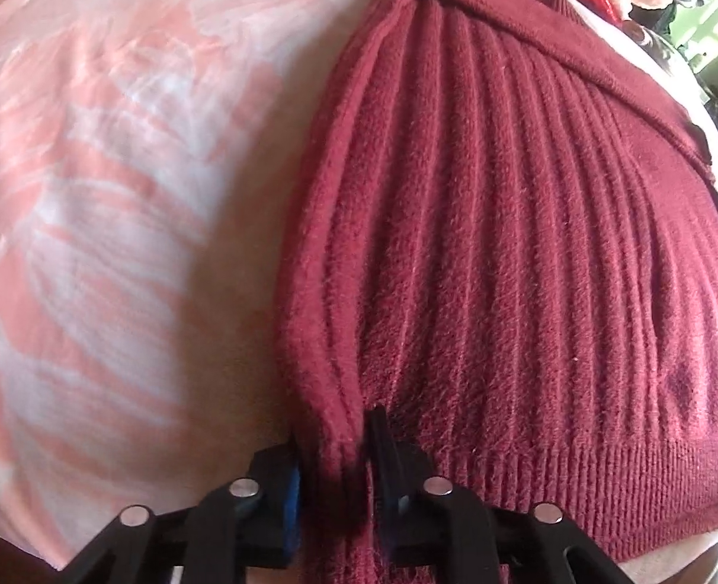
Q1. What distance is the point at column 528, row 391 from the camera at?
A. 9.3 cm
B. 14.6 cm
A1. B

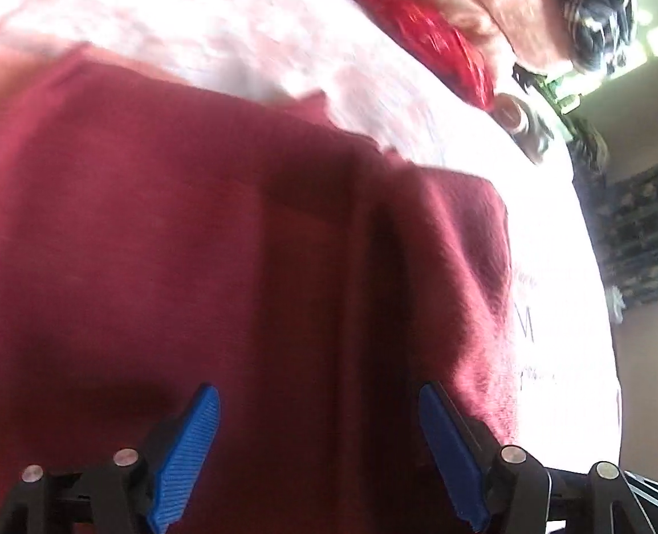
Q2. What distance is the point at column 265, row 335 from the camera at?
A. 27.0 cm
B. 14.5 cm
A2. B

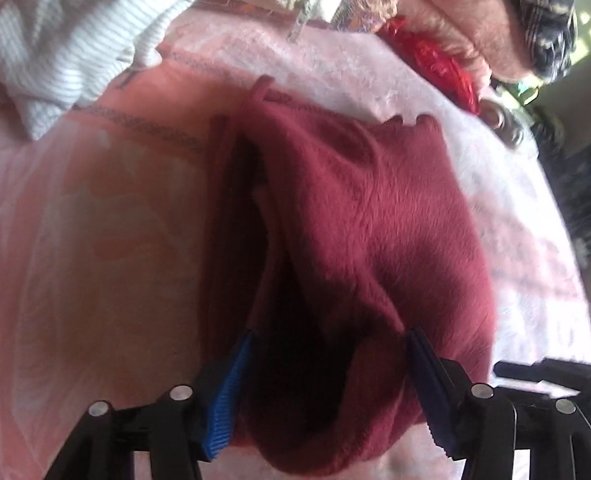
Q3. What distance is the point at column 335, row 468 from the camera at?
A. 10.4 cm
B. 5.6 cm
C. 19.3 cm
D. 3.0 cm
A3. A

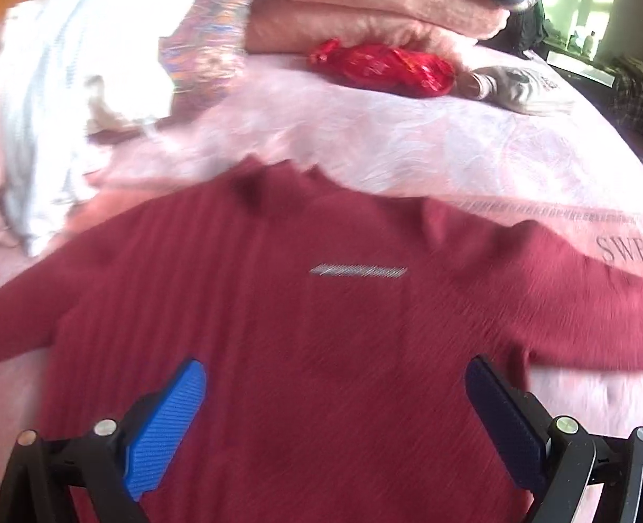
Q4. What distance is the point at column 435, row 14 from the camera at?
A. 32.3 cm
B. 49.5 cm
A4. B

